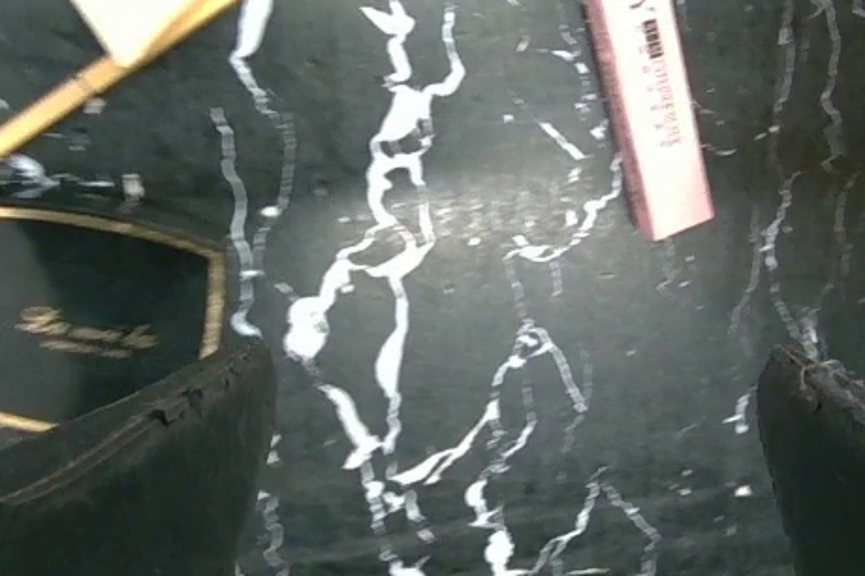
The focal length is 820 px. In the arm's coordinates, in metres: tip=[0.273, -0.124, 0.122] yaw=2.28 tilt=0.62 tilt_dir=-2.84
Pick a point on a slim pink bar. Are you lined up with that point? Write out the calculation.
Slim pink bar: pixel (615, 10)
Spot straight below the gripper: (422, 215)
Gap right in the picture ≈ 0.054 m
Gap up in the picture ≈ 0.060 m
Picture right, in the arm's axes = (cos(yaw), sin(yaw)) = (cos(2.28), sin(2.28)) = (-0.651, 0.759)
Picture up, in the arm's axes = (-sin(yaw), cos(yaw)) = (-0.759, -0.651)
Move = gap right × picture right + gap up × picture up = 0.054 × (-0.651, 0.759) + 0.060 × (-0.759, -0.651) = (-0.081, 0.002) m
Goal = tip + move = (0.273, -0.124) + (-0.081, 0.002) = (0.192, -0.122) m
Length of the move = √((-0.081)² + 0.002²) = 0.081 m
Lined up (within 0.02 m)? 0.081 ≥ 0.02, so no
